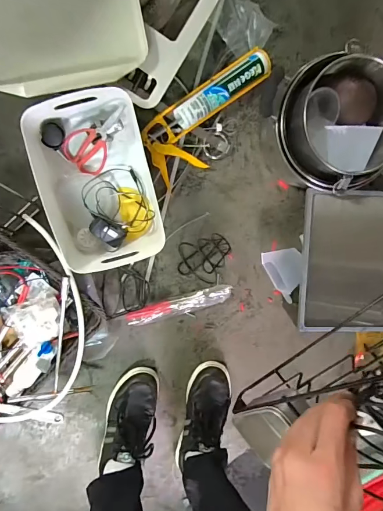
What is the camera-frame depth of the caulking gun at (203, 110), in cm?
75.9
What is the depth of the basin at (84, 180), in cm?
71.3
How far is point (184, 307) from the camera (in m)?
0.794
